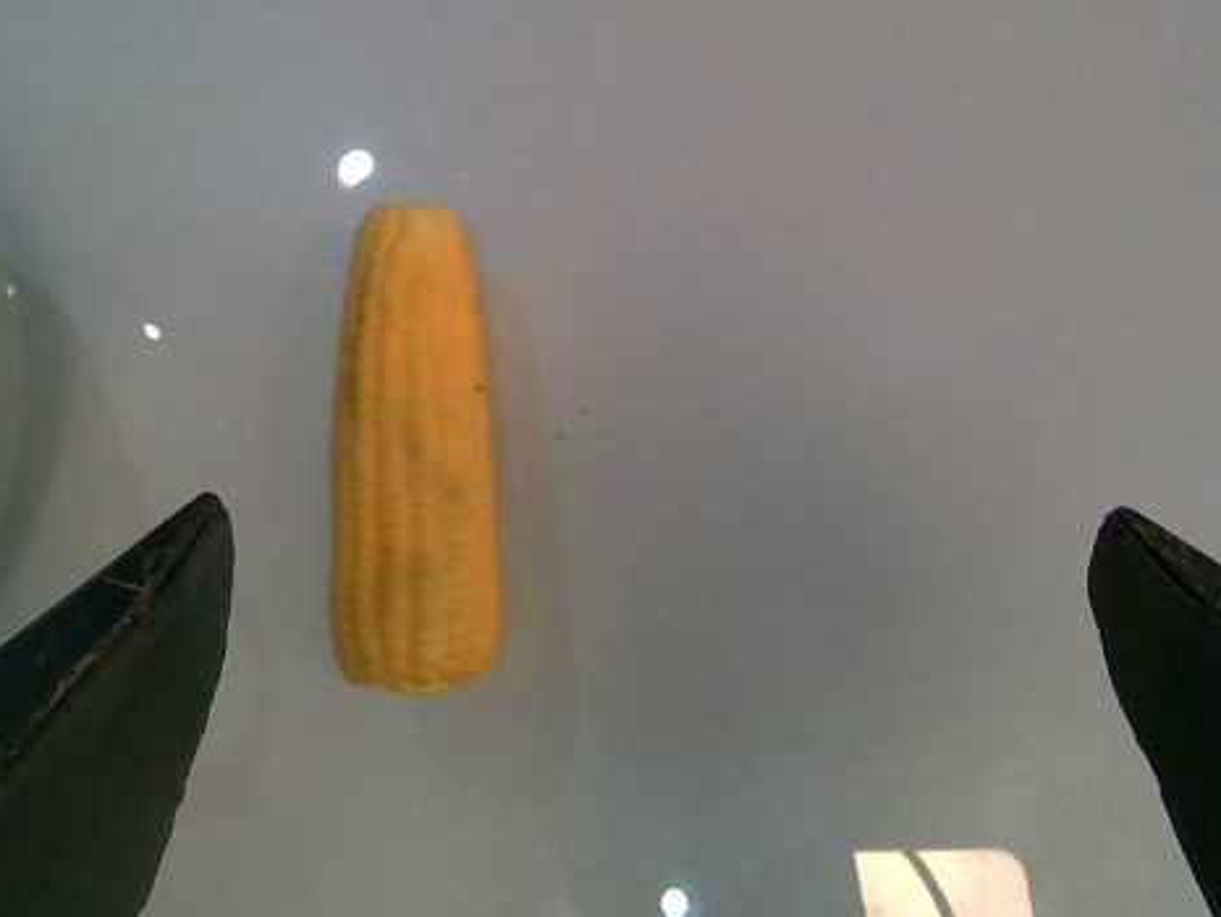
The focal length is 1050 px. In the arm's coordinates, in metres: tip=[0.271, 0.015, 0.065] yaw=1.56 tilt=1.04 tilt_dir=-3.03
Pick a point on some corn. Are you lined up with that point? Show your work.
Corn: pixel (417, 446)
Spot straight below the gripper: (755, 767)
Error right in the image ≈ -0.090 m
Error up in the image ≈ 0.081 m
Image right, in the arm's axes = (cos(yaw), sin(yaw)) = (cos(1.56), sin(1.56)) = (0.011, 1.000)
Image up, in the arm's axes = (-sin(yaw), cos(yaw)) = (-1.000, 0.011)
Move = error right · image right + error up · image up = -0.090 · (0.011, 1.000) + 0.081 · (-1.000, 0.011) = (-0.082, -0.089) m
New position = tip + move = (0.271, 0.015) + (-0.082, -0.089) = (0.189, -0.074) m
Distance to move = √((-0.082)² + (-0.089)²) = 0.121 m
Lined up (within 0.02 m)? 0.121 ≥ 0.02, so no
